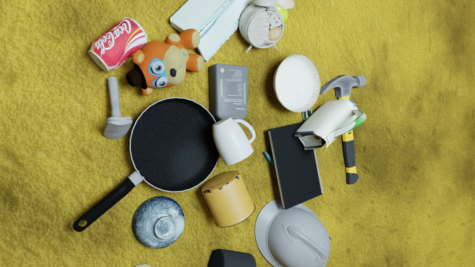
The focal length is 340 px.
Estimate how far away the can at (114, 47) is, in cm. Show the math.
Edge pixels: (96, 63), (141, 26)
True span ~ 11.6 cm
Span in pixels = sqrt((141 - 96)**2 + (63 - 26)**2) = 58 px
Depth = focal length * true span / span in pixels = 340 * 11.6 / 58 = 68.0 cm
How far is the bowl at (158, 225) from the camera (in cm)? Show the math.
Edge pixels: (131, 222), (184, 222)
True span ~ 11.3 cm
Span in pixels = 184 - 131 = 53 px
Depth = focal length * true span / span in pixels = 340 * 11.3 / 53 = 72.5 cm
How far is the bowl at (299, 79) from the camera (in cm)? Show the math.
Edge pixels: (296, 54), (296, 112)
True span ~ 15.0 cm
Span in pixels = 112 - 54 = 58 px
Depth = focal length * true span / span in pixels = 340 * 15.0 / 58 = 87.9 cm
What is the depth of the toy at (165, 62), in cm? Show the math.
Edge pixels: (129, 83), (201, 56)
True span ~ 16.1 cm
Span in pixels = sqrt((201 - 129)**2 + (83 - 56)**2) = 77 px
Depth = focal length * true span / span in pixels = 340 * 16.1 / 77 = 71.1 cm
